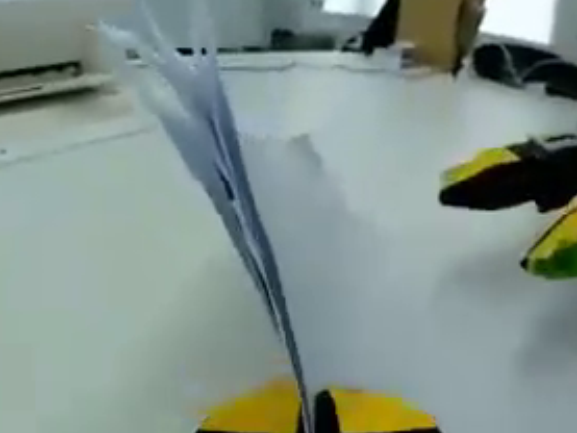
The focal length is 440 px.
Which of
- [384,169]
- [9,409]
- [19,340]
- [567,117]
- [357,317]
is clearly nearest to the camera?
[9,409]

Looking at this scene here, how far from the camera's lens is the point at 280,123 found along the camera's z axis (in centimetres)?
48.2

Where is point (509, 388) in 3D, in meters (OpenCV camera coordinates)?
(0.083, 0.068, 0.144)

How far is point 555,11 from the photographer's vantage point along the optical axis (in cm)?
178.5

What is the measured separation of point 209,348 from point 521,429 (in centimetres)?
11.9

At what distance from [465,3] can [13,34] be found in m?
1.422

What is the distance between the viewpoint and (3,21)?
482 millimetres

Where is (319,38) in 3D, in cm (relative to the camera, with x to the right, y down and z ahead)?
(17.6, -101.9, 237.4)

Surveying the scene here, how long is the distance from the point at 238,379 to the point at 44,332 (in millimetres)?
81

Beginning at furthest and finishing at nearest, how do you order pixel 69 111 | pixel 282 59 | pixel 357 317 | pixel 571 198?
pixel 282 59 > pixel 69 111 > pixel 571 198 > pixel 357 317

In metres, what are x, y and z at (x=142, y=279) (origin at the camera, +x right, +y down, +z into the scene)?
(-0.068, 0.030, 0.197)

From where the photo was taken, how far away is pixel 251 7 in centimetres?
137.7

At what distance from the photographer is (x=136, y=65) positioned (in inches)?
34.55

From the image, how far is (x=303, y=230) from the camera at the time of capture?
0.837 feet

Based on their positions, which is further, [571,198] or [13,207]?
[13,207]

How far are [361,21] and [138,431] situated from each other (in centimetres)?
266.0

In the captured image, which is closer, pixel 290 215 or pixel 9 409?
pixel 9 409

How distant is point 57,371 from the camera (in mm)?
137

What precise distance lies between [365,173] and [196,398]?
0.833 ft

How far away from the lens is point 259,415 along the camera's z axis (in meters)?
0.093

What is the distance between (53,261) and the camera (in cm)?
19.9

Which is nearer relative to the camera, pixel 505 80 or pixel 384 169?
pixel 384 169

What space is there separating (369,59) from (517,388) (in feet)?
4.626
